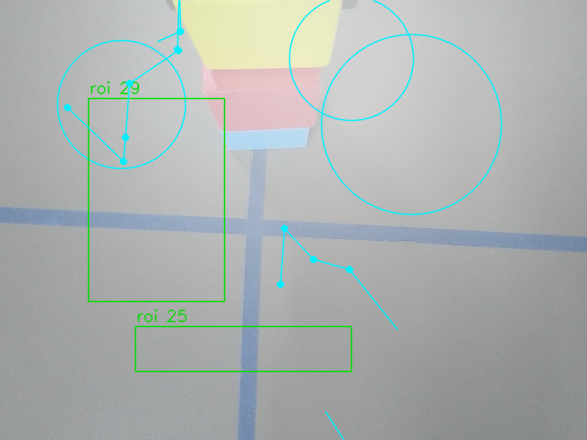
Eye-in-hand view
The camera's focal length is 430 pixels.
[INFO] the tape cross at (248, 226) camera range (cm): 26.5
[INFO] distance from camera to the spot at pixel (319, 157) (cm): 27.2
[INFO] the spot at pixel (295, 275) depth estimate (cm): 26.2
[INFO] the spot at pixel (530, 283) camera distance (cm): 26.3
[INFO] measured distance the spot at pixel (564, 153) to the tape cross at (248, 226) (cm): 21.0
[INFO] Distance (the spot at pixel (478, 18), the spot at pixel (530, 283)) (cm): 17.8
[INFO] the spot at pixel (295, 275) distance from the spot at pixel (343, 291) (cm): 3.1
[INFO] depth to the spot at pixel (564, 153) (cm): 27.5
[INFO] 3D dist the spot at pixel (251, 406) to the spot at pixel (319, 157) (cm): 15.7
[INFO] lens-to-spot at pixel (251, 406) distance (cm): 25.1
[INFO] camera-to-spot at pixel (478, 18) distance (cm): 28.7
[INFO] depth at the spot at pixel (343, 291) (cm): 26.1
